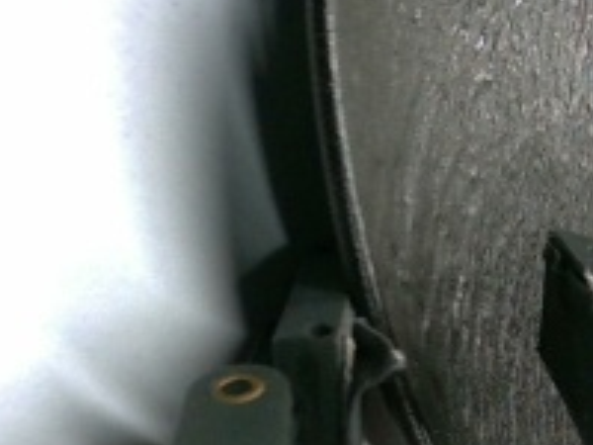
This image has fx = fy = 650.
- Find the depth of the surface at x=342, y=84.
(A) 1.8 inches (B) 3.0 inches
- (B)
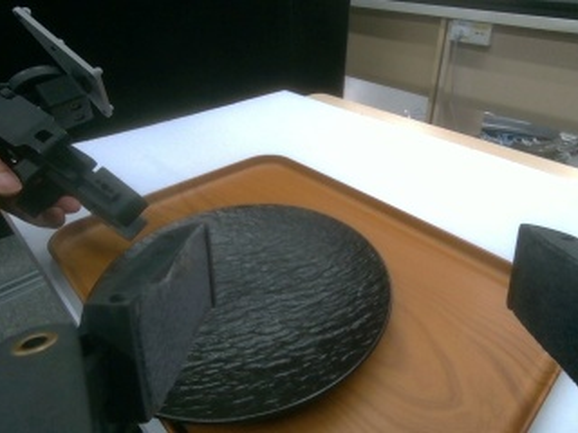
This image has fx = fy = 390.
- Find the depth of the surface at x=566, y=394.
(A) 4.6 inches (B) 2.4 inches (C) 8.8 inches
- (C)
